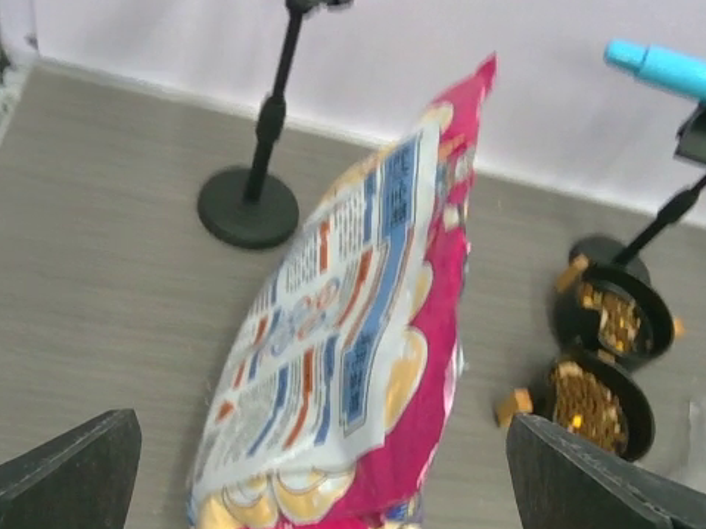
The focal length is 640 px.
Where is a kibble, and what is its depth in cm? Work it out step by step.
Pixel: (587, 404)
Endpoints: (554, 387), (624, 425)
Size in the image = sqrt((624 - 554)**2 + (425 - 387)**2) = 80 px
Actual size ~ 8.5 cm
Distance = focal length * actual size / size in the image = 640 * 8.5 / 80 = 68.0 cm
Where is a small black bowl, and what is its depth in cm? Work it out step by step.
Pixel: (574, 319)
Endpoints: (556, 295), (674, 337)
Size in the image = sqrt((674 - 556)**2 + (337 - 295)**2) = 125 px
Actual size ~ 14.4 cm
Distance = focal length * actual size / size in the image = 640 * 14.4 / 125 = 73.7 cm
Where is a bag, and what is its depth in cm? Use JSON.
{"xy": [335, 389], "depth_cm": 34.6}
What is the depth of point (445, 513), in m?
0.59
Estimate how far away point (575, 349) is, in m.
0.66
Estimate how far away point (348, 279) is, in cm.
41.9
